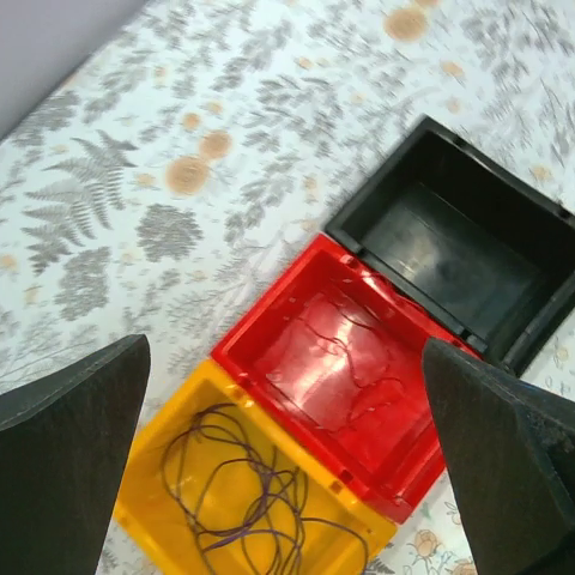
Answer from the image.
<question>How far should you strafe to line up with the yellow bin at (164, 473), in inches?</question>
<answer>The left/right displacement of the yellow bin at (164, 473) relative to the tool tip is 4 inches left.</answer>
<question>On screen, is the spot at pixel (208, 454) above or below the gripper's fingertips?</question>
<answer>In the image, the spot at pixel (208, 454) is below the gripper's fingertips.</answer>
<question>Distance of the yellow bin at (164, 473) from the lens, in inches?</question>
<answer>The image puts the yellow bin at (164, 473) at a depth of 15 inches.</answer>
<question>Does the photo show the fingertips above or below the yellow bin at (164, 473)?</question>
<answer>In the photo, the fingertips are above the yellow bin at (164, 473).</answer>
